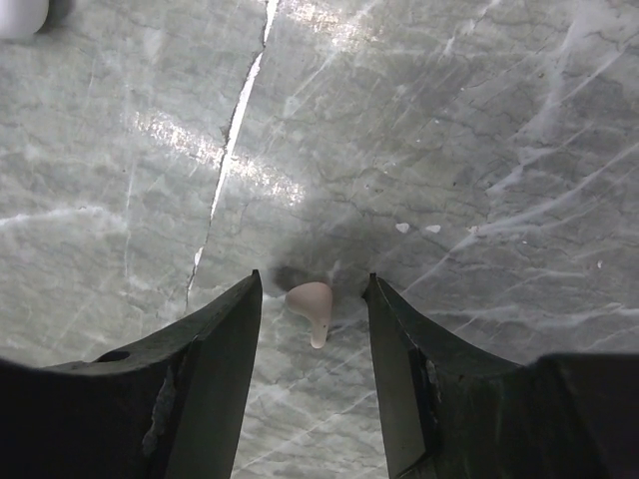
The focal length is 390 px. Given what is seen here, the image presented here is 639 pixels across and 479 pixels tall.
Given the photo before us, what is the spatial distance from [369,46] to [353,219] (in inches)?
2.26

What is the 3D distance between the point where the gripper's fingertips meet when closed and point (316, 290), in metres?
0.006

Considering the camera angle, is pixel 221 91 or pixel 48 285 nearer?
pixel 221 91

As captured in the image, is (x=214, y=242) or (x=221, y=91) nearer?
(x=221, y=91)

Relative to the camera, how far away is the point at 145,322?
18.4cm

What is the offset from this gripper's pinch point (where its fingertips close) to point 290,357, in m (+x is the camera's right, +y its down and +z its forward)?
(-0.011, 0.035, 0.024)

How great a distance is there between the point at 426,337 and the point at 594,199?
8.0cm

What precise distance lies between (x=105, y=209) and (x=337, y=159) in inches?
4.05

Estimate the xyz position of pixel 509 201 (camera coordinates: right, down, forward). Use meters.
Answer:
(0.061, -0.012, 0.130)

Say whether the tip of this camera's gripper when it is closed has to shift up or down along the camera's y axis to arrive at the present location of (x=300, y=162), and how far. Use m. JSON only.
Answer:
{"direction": "up", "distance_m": 0.045}

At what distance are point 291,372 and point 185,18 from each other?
14.5 cm

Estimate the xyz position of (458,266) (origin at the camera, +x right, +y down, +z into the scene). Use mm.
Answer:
(48, 11, 142)

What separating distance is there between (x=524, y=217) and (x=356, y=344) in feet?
0.27

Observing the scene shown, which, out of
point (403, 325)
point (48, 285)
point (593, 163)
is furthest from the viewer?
point (48, 285)

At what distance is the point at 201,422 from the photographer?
0.08m

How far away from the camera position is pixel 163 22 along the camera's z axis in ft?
0.43

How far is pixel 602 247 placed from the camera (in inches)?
5.07

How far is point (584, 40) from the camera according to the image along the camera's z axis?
110mm

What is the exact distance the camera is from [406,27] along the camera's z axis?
11.8cm

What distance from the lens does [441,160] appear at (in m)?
0.13

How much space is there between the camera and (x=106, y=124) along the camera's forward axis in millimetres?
151

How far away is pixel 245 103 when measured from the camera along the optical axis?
0.14 m

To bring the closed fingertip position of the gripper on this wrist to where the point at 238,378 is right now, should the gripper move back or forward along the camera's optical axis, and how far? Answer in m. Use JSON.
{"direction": "back", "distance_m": 0.035}

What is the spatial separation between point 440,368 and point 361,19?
10.4 centimetres

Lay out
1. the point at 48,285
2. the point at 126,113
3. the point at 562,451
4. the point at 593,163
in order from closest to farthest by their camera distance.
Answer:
the point at 562,451 < the point at 593,163 < the point at 126,113 < the point at 48,285

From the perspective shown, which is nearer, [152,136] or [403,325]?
[403,325]

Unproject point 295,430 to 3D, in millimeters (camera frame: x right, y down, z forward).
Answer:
(-15, 93, 189)
